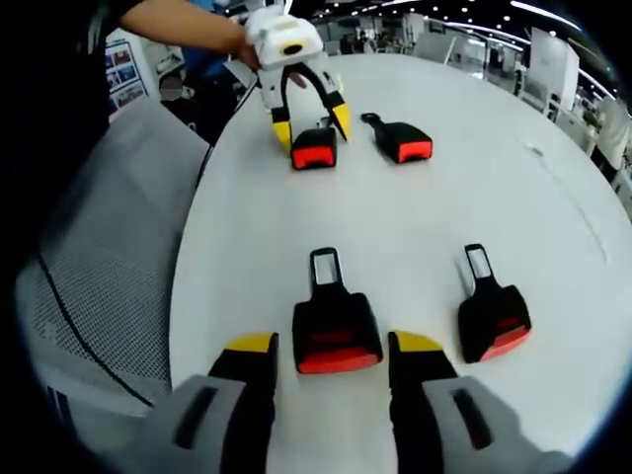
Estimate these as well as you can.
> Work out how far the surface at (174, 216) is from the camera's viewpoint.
It's 24.2cm away.
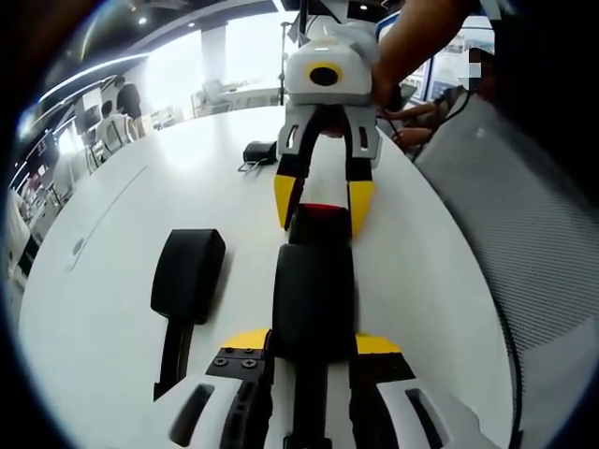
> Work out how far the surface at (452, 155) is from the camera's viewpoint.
It's 22.5cm away.
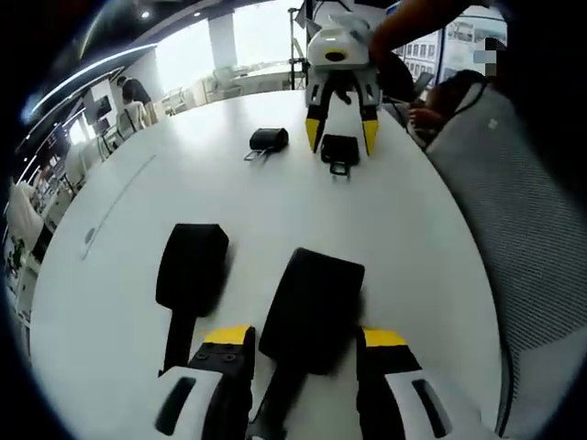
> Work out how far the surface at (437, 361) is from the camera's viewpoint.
It's 9.6cm away.
